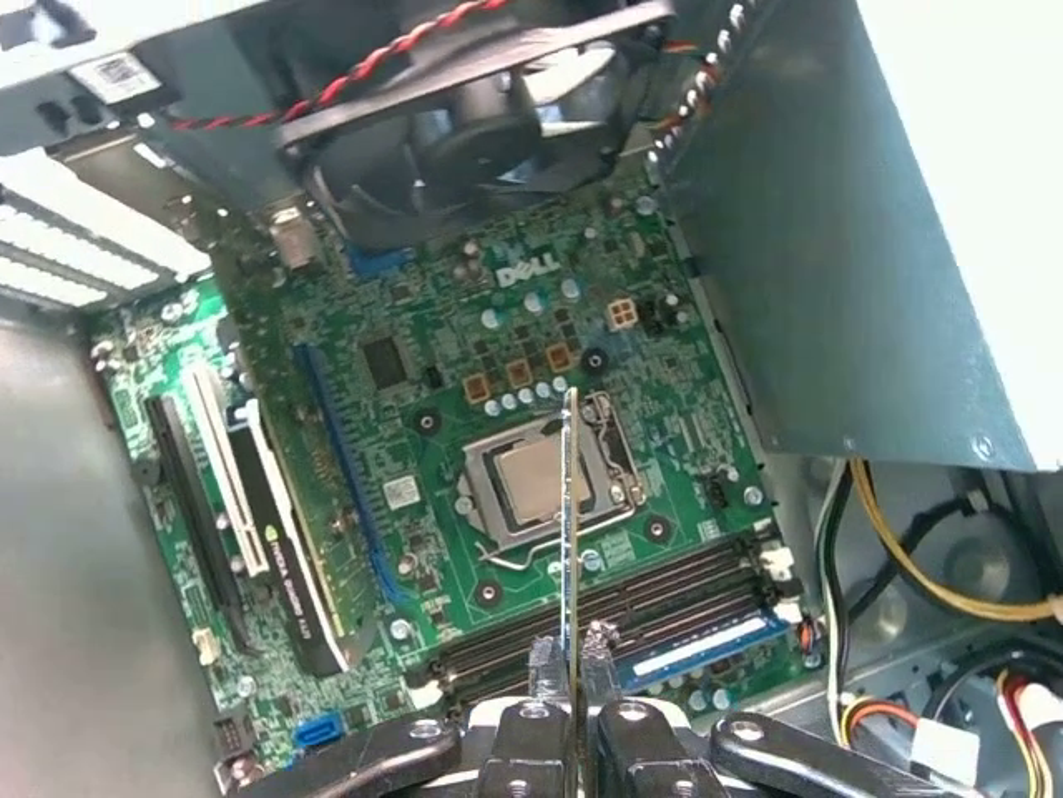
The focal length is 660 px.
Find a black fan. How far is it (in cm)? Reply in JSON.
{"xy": [510, 108], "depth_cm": 16.8}
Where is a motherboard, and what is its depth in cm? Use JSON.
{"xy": [341, 419], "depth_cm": 27.4}
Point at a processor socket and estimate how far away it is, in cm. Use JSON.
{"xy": [510, 481], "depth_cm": 27.0}
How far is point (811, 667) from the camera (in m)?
0.28
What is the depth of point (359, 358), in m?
0.28
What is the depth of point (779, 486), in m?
0.29
